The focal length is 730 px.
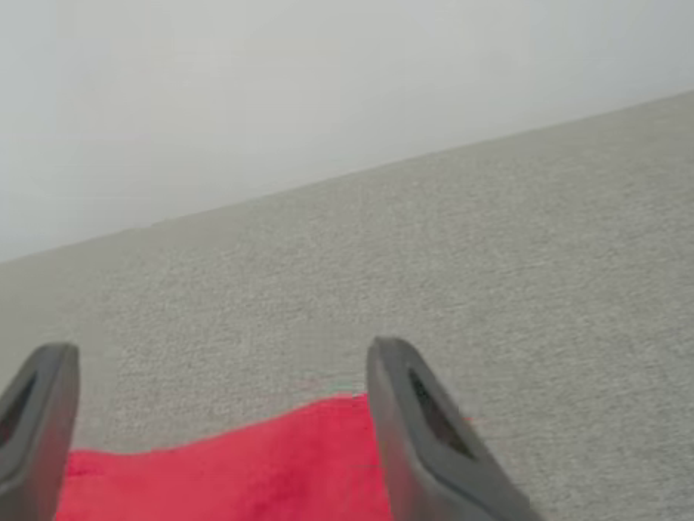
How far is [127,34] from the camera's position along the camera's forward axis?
0.583 m

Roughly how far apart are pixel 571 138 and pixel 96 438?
0.311 meters

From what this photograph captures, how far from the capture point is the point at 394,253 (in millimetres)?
367

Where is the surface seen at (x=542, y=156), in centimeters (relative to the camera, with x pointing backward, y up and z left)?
(-42.8, 5.6, -10.6)

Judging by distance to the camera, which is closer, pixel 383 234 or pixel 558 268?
pixel 558 268

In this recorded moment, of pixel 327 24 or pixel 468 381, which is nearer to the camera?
pixel 468 381

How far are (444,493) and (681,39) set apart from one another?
1.953ft

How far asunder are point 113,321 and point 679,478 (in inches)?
10.66

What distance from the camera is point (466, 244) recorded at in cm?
35.9

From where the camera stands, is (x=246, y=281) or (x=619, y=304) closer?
(x=619, y=304)

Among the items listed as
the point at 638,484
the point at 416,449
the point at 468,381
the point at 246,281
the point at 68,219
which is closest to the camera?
the point at 416,449

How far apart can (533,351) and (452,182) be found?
0.156m

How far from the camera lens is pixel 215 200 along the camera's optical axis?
0.654 metres

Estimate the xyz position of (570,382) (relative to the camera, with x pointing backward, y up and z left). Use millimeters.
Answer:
(-271, -44, -80)

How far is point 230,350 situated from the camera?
0.329 metres

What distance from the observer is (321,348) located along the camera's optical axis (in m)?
0.316

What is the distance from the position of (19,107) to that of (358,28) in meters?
0.291

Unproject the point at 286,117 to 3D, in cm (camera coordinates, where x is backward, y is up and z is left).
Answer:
(-62.0, 11.8, 5.2)

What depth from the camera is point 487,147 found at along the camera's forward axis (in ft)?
1.541

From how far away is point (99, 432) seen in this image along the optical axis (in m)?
0.300

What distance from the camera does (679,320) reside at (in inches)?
11.29

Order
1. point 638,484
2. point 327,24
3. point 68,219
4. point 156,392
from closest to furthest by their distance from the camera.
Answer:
1. point 638,484
2. point 156,392
3. point 327,24
4. point 68,219

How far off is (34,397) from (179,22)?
53.7 centimetres
